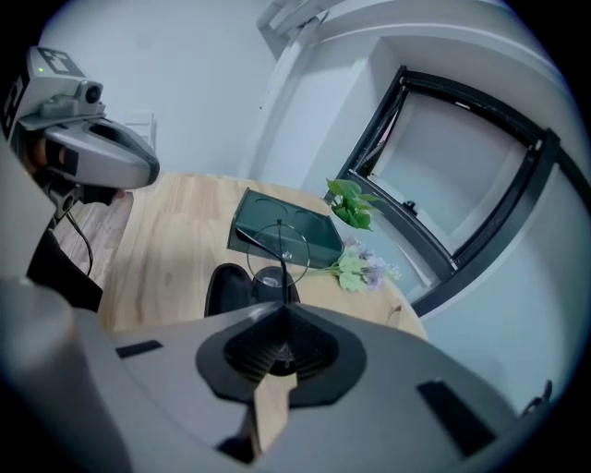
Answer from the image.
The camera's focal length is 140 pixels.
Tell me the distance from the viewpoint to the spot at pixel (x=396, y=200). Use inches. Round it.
Around 30 inches
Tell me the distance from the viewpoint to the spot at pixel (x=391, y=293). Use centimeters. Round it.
Around 38 centimeters
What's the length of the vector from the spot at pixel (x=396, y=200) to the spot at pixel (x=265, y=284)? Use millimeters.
Around 945 millimeters
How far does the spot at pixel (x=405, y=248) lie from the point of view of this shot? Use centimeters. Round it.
Around 64 centimeters
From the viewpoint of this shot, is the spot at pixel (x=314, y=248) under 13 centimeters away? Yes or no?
No
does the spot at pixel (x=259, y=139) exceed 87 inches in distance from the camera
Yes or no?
No
